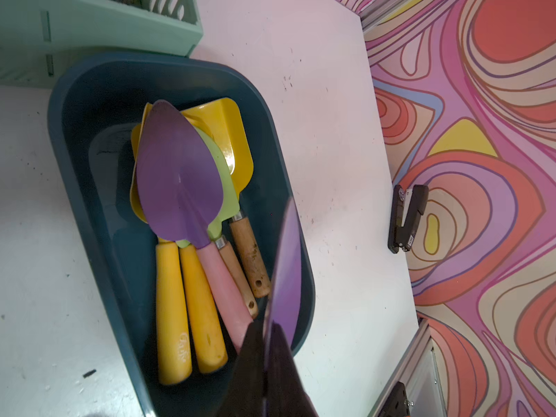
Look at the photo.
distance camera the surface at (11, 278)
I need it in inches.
5.4 in
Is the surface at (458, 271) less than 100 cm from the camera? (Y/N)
Y
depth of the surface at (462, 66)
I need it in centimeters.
49.8 cm
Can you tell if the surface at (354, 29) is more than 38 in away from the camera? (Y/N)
N
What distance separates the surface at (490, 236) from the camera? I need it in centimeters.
51.6 cm
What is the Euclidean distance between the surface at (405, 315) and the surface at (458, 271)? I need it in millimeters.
159 mm
